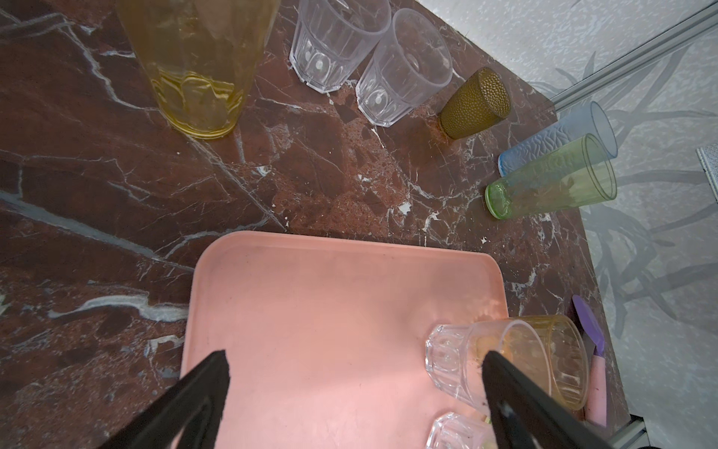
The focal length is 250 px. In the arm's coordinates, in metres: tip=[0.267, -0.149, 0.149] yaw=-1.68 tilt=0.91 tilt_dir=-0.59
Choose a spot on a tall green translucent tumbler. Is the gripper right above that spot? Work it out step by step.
Tall green translucent tumbler: pixel (551, 183)
Going straight down, the gripper lands at: (269, 337)
Gap right in the image ≈ 0.326 m
Gap up in the image ≈ 0.167 m
Image right, in the arm's axes = (cos(yaw), sin(yaw)) = (cos(-1.68), sin(-1.68)) = (-0.109, -0.994)
Image up, in the arm's axes = (-sin(yaw), cos(yaw)) = (0.994, -0.109)
Move = gap right * image right + gap up * image up = 0.326 * (-0.109, -0.994) + 0.167 * (0.994, -0.109) = (0.130, -0.342) m
New position = tip + move = (0.267, -0.149) + (0.130, -0.342) = (0.397, -0.491) m
Length of the move = sqrt(0.130^2 + (-0.342)^2) = 0.366 m
Lined up (within 0.02 m)? 0.366 >= 0.02, so no
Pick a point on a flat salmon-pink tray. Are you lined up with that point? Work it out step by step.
Flat salmon-pink tray: pixel (329, 311)
Going straight down, the gripper lands at: (269, 337)
Gap right in the image ≈ 0.053 m
Gap up in the image ≈ 0.019 m
Image right, in the arm's axes = (cos(yaw), sin(yaw)) = (cos(-1.68), sin(-1.68)) = (-0.109, -0.994)
Image up, in the arm's axes = (-sin(yaw), cos(yaw)) = (0.994, -0.109)
Move = gap right * image right + gap up * image up = 0.053 * (-0.109, -0.994) + 0.019 * (0.994, -0.109) = (0.013, -0.055) m
New position = tip + move = (0.267, -0.149) + (0.013, -0.055) = (0.280, -0.204) m
Length of the move = sqrt(0.013^2 + (-0.055)^2) = 0.057 m
Lined up (within 0.02 m)? 0.057 >= 0.02, so no
